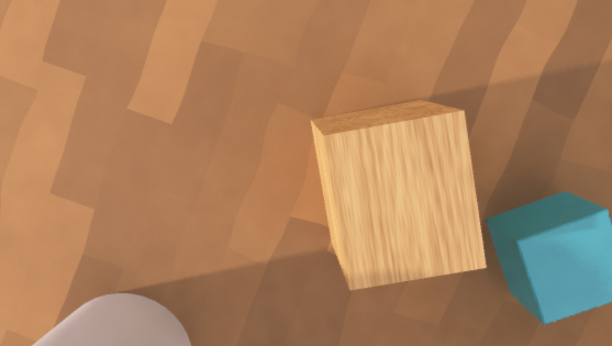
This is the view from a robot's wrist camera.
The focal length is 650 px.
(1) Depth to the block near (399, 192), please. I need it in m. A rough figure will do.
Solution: 0.22 meters
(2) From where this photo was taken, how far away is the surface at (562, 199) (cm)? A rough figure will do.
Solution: 28 centimeters
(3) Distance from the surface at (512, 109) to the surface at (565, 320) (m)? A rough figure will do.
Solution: 0.10 meters
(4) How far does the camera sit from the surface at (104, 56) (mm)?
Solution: 262 millimeters
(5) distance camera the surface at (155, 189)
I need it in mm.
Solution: 273 millimeters
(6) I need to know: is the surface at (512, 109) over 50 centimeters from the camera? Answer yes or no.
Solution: no
